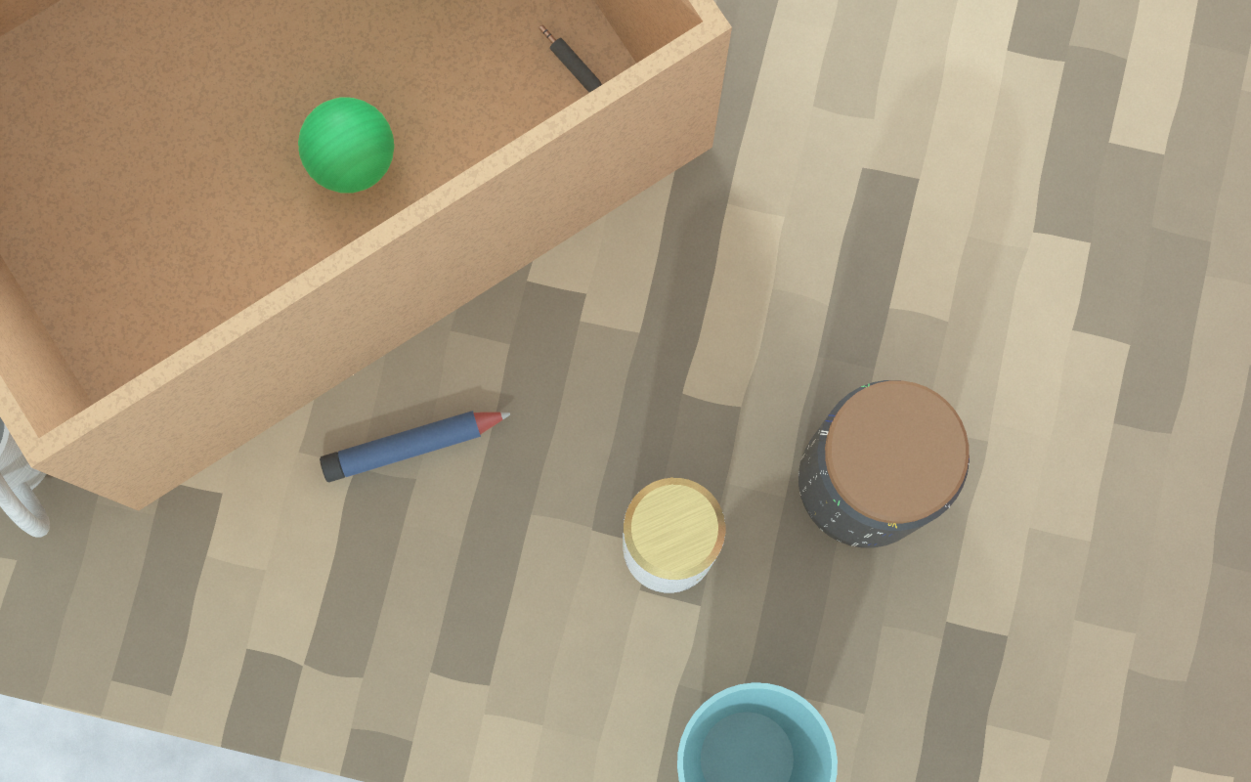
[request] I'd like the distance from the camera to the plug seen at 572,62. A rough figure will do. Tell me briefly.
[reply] Maybe 123 centimeters.
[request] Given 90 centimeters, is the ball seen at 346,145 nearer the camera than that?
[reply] Nope
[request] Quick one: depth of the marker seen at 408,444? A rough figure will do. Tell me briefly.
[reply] 119 centimeters or so.
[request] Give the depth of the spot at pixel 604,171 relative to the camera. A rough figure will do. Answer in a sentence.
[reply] It's roughly 112 centimeters from the lens.
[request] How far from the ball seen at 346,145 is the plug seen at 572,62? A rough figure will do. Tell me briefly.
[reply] roughly 15 centimeters
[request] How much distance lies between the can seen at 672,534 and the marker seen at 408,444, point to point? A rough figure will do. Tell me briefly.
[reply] Straight line: 20 centimeters.
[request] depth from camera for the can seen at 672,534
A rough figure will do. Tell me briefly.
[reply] About 106 centimeters from the camera.
